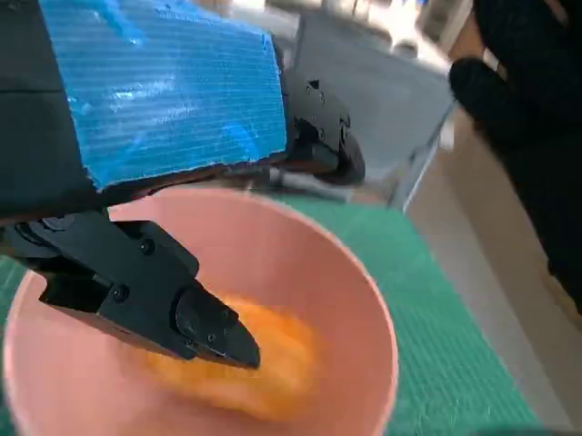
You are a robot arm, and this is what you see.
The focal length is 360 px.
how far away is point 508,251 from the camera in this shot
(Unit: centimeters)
192.1 cm
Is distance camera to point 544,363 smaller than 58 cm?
no
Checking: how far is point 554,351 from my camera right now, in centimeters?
142.5 cm
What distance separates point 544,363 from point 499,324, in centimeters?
19.4 cm
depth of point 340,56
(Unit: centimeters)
87.2 cm
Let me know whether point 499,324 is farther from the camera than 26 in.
yes
